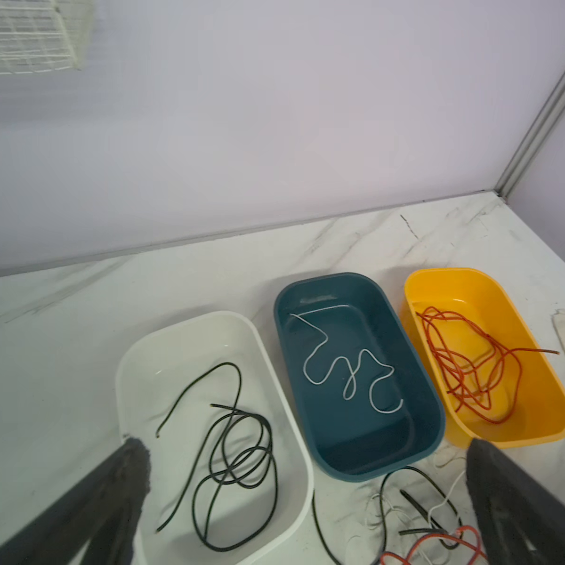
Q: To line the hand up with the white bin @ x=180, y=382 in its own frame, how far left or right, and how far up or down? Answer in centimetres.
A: Left by 16.6 centimetres, down by 21.2 centimetres.
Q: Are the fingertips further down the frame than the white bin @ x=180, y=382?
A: Yes.
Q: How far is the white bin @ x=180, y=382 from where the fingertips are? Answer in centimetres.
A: 37.1 centimetres.
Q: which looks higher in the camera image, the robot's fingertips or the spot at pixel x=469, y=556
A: The robot's fingertips.
